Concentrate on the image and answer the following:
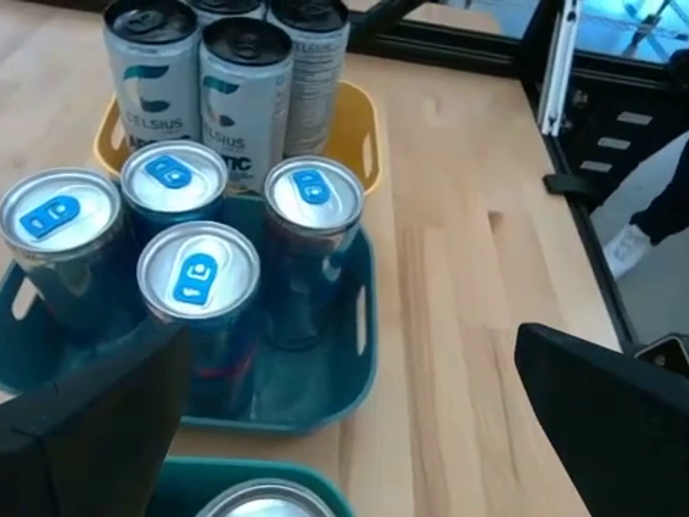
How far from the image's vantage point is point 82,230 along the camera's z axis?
8.03 inches

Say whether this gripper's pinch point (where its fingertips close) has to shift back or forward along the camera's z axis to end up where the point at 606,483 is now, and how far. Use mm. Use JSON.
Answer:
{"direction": "back", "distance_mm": 28}

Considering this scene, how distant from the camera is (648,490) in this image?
0.073 metres

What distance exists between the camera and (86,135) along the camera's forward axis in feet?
1.397

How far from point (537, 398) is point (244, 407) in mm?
235

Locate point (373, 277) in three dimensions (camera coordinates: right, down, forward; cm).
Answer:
(1.8, 1.2, 28.7)

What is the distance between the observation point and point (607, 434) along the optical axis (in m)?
0.081

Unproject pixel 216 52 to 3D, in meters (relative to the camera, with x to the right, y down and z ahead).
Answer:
(-0.075, -0.119, 0.266)

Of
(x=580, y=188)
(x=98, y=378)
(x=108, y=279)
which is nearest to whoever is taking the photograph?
(x=98, y=378)

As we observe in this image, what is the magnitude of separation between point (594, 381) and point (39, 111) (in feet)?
1.693

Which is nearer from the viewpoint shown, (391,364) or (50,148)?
(391,364)

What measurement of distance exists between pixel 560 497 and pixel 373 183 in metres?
0.245

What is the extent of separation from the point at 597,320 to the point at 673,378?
0.364 m

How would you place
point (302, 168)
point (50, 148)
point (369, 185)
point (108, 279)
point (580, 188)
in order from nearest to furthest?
1. point (108, 279)
2. point (302, 168)
3. point (369, 185)
4. point (50, 148)
5. point (580, 188)

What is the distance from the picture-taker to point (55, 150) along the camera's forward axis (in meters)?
0.407

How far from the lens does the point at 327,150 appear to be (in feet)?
1.488

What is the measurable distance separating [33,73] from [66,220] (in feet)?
1.222

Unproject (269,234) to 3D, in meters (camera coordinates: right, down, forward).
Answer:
(-0.041, -0.013, 0.249)

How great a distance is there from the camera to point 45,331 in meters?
0.264

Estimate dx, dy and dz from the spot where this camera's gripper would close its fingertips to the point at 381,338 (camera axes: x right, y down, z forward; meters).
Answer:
(0.023, 0.040, 0.243)

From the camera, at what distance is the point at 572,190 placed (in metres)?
0.492

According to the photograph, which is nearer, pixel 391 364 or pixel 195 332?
pixel 195 332

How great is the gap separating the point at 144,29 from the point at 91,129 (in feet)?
0.680

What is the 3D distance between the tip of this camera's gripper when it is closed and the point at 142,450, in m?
0.052

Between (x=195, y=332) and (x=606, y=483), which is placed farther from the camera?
(x=195, y=332)

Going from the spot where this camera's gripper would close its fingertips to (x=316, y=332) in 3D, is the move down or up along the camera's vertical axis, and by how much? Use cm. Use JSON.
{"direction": "down", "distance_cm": 3.2}

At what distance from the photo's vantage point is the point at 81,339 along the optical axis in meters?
0.265
